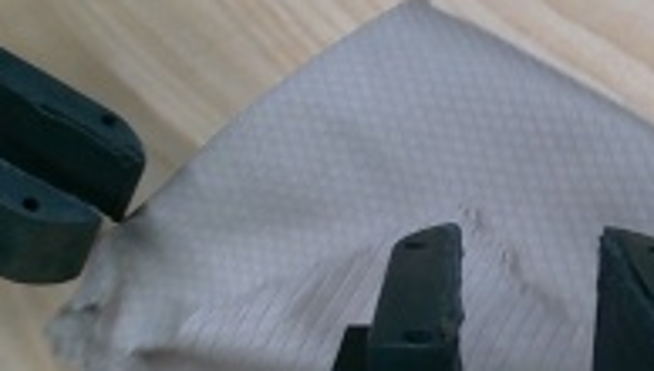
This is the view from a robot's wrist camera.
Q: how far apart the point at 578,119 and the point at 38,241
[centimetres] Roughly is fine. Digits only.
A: 11
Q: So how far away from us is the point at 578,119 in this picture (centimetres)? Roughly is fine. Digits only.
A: 15
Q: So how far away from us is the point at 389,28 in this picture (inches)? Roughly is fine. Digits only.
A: 7
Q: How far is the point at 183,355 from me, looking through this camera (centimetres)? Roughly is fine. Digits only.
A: 16
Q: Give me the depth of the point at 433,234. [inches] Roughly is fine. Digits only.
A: 4
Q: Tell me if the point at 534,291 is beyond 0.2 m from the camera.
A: No.
